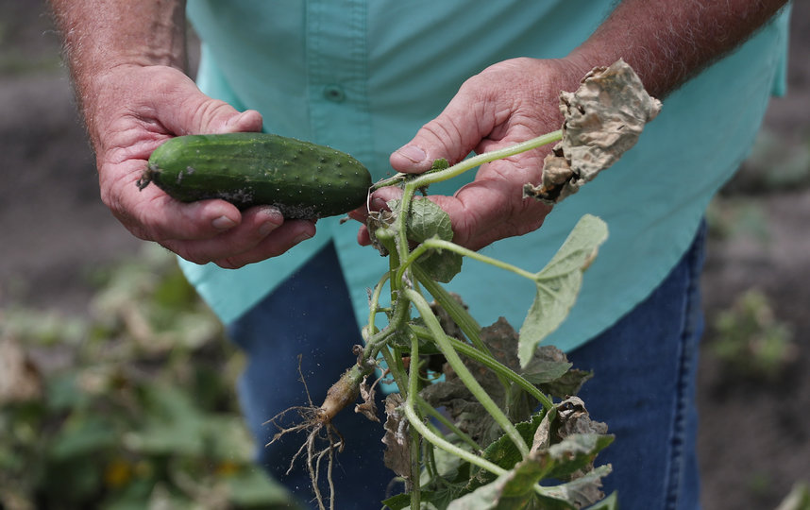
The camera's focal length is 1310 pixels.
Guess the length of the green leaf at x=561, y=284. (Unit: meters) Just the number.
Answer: 0.089
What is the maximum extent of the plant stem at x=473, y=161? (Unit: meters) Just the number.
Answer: 0.115
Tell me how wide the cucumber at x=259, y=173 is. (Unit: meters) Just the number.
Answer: 0.043
